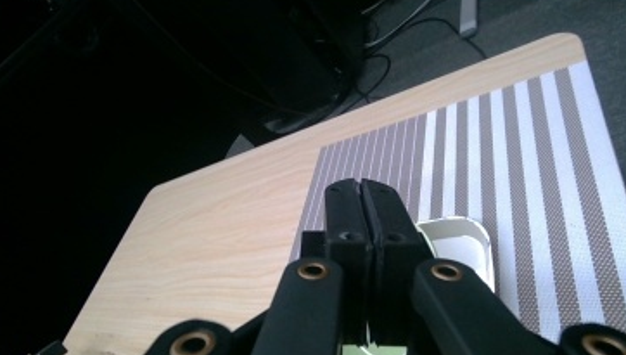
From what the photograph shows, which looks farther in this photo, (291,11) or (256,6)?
(291,11)

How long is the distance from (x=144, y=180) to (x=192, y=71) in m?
0.499

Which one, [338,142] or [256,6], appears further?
[256,6]

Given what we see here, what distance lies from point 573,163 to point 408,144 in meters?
0.160

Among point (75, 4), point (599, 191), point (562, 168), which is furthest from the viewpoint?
point (75, 4)

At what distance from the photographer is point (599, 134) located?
0.930 ft

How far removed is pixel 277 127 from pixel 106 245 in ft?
3.079

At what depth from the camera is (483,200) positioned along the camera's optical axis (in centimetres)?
31.2

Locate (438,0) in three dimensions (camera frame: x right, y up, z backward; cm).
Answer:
(64.4, 90.6, -192.0)

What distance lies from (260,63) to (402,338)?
1716 mm

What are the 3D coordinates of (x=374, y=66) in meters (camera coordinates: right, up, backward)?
(0.313, 0.564, -1.918)

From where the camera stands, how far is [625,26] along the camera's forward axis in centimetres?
113.9

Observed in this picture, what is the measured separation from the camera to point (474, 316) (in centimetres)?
5.7

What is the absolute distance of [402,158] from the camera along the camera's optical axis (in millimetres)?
403

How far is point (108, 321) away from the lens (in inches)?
23.77

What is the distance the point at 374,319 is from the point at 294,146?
19.22 inches

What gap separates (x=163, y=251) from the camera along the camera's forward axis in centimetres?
62.5

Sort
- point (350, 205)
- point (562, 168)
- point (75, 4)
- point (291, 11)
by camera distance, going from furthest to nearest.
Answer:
point (291, 11) > point (75, 4) > point (562, 168) > point (350, 205)

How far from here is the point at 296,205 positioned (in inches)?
18.60

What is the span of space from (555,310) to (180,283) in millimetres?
459

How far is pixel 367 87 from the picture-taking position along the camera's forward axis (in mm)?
1838

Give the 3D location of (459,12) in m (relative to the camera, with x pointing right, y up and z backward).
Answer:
(0.682, 0.767, -1.742)

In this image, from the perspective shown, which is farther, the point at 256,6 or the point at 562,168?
the point at 256,6
